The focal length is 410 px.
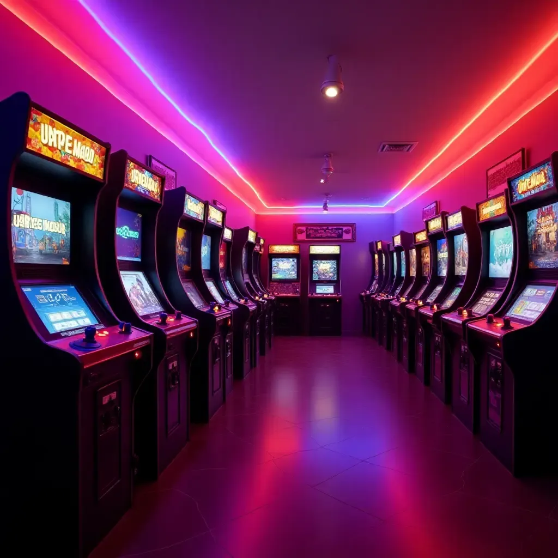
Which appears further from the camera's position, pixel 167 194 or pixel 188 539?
pixel 167 194

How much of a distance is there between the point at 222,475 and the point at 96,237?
1661 mm

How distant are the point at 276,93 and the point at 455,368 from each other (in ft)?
10.1

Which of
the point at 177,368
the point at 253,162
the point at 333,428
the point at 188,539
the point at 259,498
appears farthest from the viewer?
the point at 253,162

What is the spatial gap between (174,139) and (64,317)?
11.5ft

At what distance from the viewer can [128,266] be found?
9.34ft

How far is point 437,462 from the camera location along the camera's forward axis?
2836mm

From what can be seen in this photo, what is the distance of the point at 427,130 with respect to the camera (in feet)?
16.1

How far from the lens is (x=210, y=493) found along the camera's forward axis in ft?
7.90

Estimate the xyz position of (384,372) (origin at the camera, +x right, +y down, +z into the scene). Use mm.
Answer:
(1447, 1283, 5613)

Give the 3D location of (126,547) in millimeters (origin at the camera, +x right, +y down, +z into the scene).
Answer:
(-708, 1248, 1913)

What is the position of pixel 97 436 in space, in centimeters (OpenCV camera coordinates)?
(-84, 73, 191)

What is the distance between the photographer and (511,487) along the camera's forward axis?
2.47 meters

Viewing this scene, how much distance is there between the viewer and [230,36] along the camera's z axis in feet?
9.84

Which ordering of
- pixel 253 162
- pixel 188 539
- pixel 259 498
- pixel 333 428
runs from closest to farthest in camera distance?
pixel 188 539
pixel 259 498
pixel 333 428
pixel 253 162

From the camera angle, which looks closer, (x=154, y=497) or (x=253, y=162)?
(x=154, y=497)

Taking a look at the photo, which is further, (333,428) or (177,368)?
(333,428)

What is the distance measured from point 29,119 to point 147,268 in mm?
1511

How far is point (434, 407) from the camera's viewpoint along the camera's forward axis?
4.09 meters

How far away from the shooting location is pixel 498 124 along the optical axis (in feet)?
14.8

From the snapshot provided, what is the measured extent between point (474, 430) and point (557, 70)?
3.02 m

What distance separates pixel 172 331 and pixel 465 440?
2423 millimetres

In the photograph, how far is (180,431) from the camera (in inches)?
119
